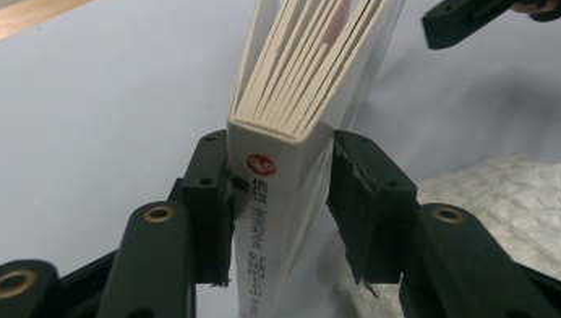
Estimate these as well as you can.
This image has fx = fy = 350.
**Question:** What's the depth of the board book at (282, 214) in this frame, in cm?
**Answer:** 8.7 centimeters.

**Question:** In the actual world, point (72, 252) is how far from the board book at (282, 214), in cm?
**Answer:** 14.8 centimeters.

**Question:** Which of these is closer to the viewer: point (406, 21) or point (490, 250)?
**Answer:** Point (490, 250).

